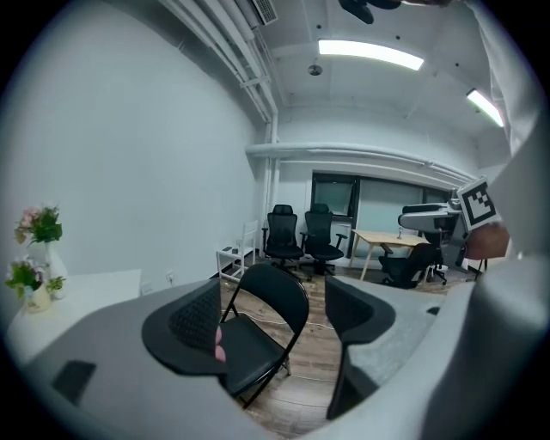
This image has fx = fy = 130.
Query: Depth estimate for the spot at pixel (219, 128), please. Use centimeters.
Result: About 144.8 centimeters.
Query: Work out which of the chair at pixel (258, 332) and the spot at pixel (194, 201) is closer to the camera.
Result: Should be the chair at pixel (258, 332).
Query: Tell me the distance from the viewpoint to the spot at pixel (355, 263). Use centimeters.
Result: The camera is 234.7 centimeters from the spot at pixel (355, 263).
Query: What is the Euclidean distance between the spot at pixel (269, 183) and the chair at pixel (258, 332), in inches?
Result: I'd say 91.1 inches.
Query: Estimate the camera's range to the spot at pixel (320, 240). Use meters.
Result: 2.232 meters.
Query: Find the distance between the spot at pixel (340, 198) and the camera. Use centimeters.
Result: Its depth is about 269.9 centimeters.
